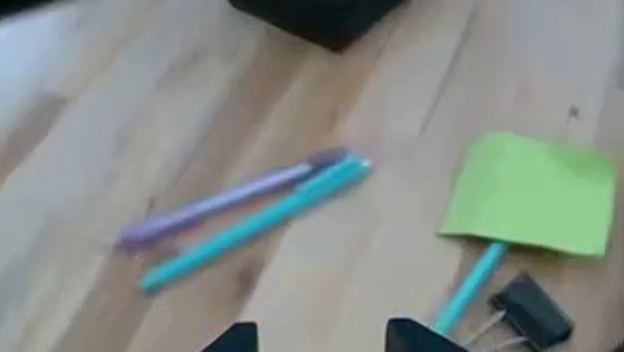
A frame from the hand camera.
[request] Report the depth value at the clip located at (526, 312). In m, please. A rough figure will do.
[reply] 0.28
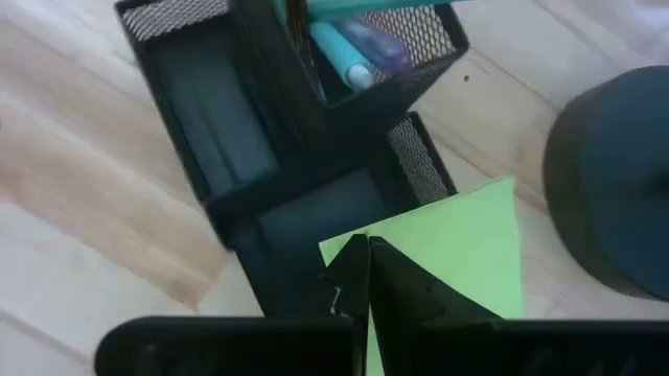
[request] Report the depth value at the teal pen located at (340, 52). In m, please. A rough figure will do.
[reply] 0.13
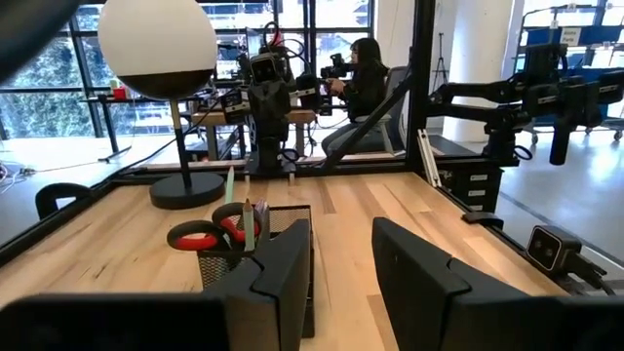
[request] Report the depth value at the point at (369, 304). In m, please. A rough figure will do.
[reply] 0.36
